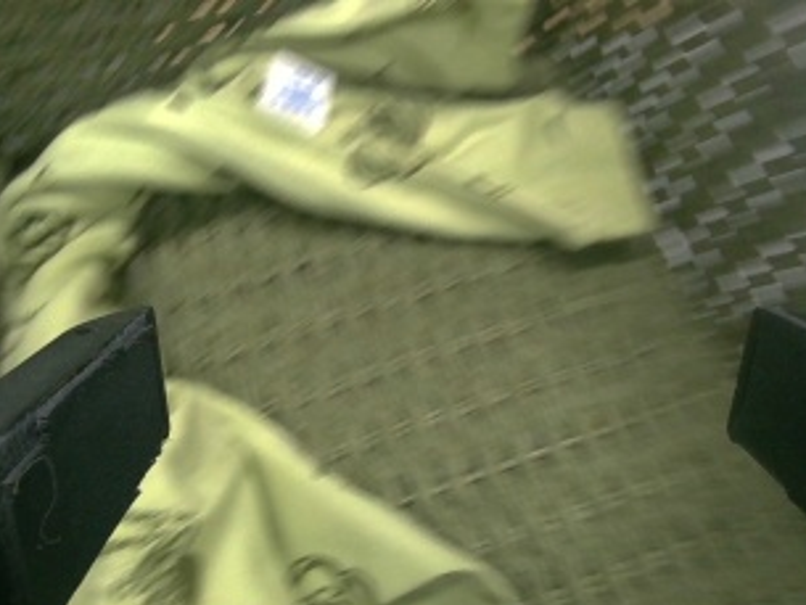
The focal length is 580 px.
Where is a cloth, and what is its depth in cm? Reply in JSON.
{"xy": [429, 180], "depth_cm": 24.0}
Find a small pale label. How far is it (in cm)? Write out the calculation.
Position in the image: (297, 88)
Endpoints: (267, 78), (329, 106)
Span in pixels = √((329 - 267)² + (106 - 78)²) = 68 px
Actual span ≈ 2.8 cm
Depth = focal length · actual span / span in pixels = 580 · 2.8 / 68 = 23.9 cm
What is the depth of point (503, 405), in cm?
21.5
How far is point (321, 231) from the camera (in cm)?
24.4
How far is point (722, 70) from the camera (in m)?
0.193
